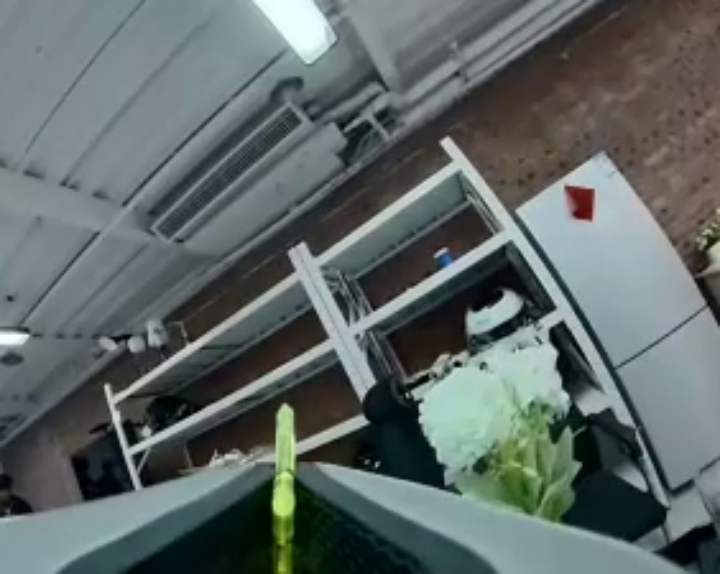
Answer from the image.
What is the true 3D distance from point [52, 85] to point [611, 343]?
1. 2.80m
2. 0.78m
3. 0.41m
4. 1.47m

1

Which of the two, point [185, 121] or point [611, 343], is further from the camera?
1. point [611, 343]
2. point [185, 121]

2

So how far away from us is point [458, 190] in this picture?
1. 4.66m
2. 1.00m
3. 2.16m

3

